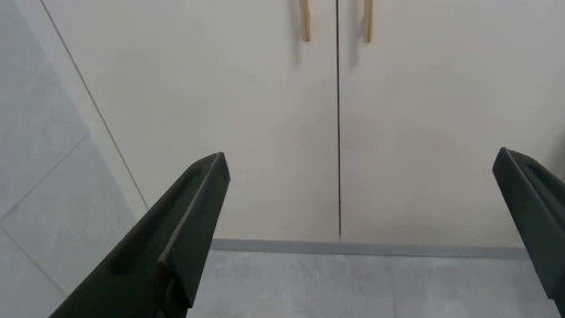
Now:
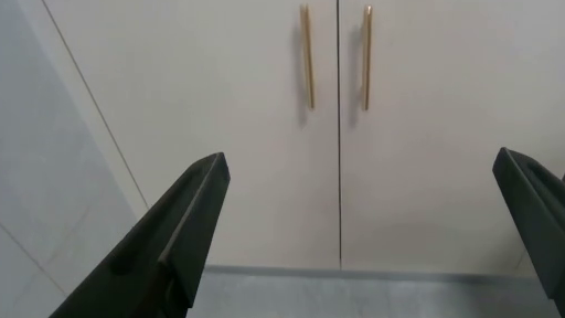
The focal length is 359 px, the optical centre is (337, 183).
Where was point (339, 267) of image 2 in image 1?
[338, 240]
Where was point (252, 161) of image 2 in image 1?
[241, 113]
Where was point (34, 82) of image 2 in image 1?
out of view
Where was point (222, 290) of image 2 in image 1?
[213, 268]
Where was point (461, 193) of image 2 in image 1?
[474, 150]
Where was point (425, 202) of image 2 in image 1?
[433, 161]
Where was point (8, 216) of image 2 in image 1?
out of view
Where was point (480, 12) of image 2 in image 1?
out of view
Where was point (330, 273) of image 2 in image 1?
[329, 249]
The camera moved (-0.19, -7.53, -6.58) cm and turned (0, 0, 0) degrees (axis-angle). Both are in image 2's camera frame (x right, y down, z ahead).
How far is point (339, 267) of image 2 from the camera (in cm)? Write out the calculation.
Same point in image 1: (338, 240)
Lens distortion: small
Without the rotation = (338, 240) rotated by (0, 0, 0) degrees = (338, 240)
Shift in y = 240 − 267 = -27 px
Pixels from centre = 240 − 183 = 57 px
Depth = (focal length × move down − pixels from centre × move ahead) / shift = (359 × (-7.53) − 57 × (-6.58)) / (-27) = (-2703.27 − (-375.06)) / (-27) = -2328.21 / (-27) = 86.2 cm
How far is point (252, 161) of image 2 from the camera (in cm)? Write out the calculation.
Same point in image 1: (241, 113)
Lens distortion: small
Without the rotation = (241, 113) rotated by (0, 0, 0) degrees = (241, 113)
Shift in y = 113 − 161 = -48 px
Pixels from centre = 113 − 183 = -70 px
Depth = (focal length × move down − pixels from centre × move ahead) / shift = (359 × (-7.53) − (-70) × (-6.58)) / (-48) = (-2703.27 − 460.6) / (-48) = -3163.87 / (-48) = 65.9 cm
